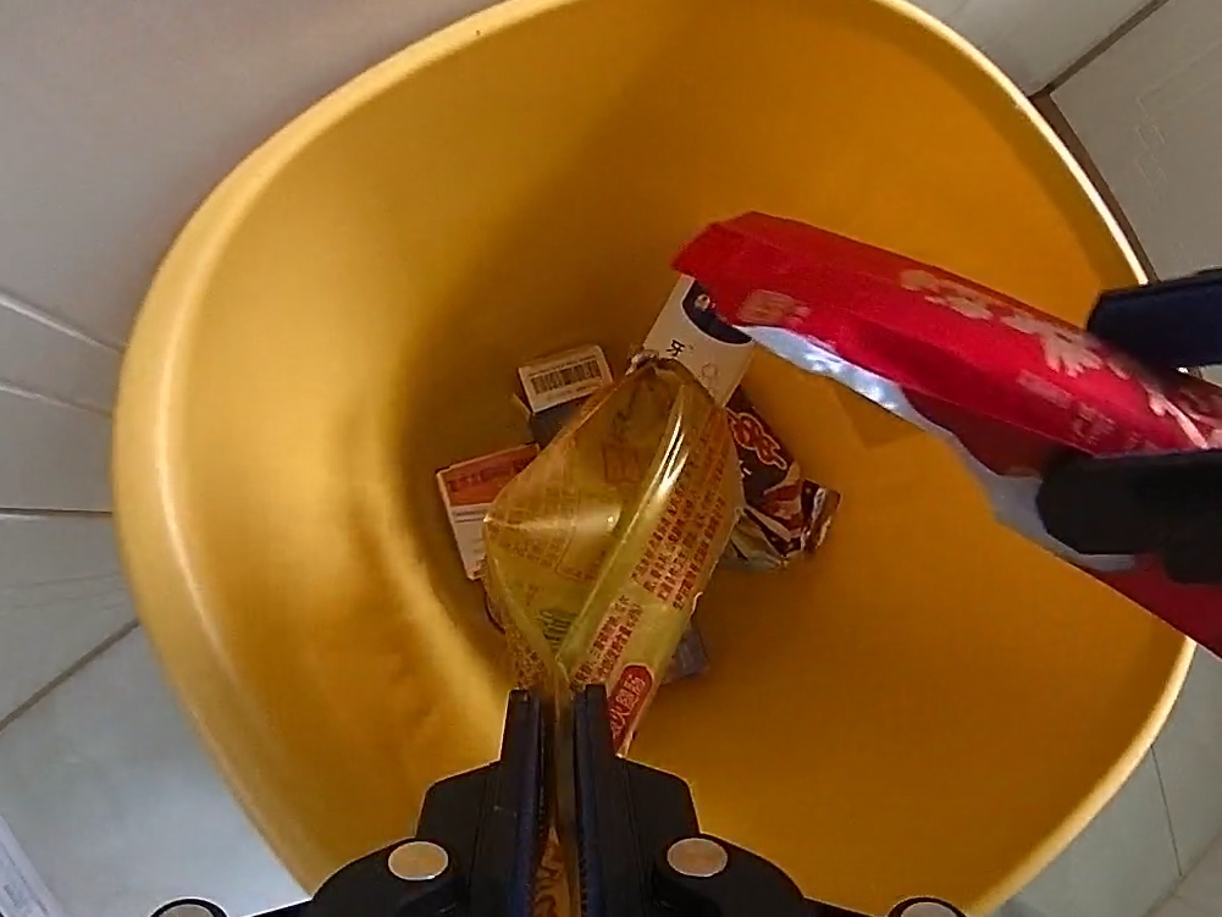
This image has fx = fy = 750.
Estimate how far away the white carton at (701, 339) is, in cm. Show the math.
Real size ~ 3.8 cm
Edges: (661, 313), (746, 368)
Size in the image = sqrt((746 - 661)**2 + (368 - 313)**2) = 101 px
Depth = focal length * real size / size in the image = 750 * 3.8 / 101 = 28.2 cm
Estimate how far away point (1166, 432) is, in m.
0.094
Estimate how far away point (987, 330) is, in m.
0.110
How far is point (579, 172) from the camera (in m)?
0.202
